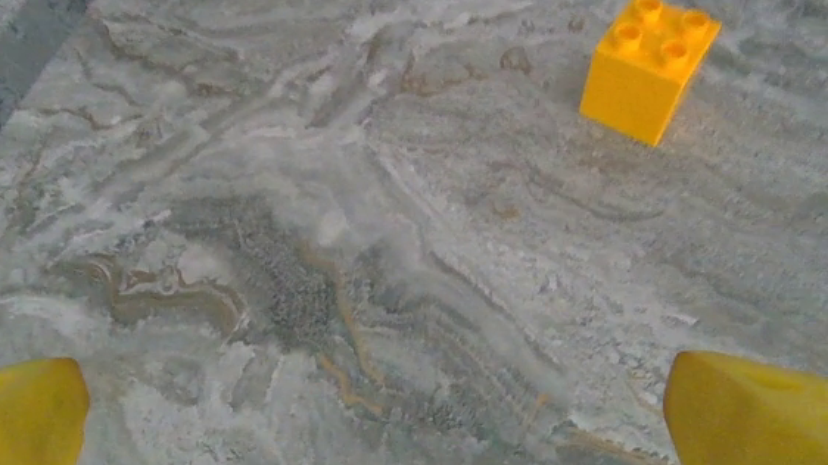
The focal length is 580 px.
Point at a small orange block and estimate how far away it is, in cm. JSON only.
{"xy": [648, 68], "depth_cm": 19.5}
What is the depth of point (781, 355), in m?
0.177
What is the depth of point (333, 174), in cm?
24.0
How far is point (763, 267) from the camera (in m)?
0.192
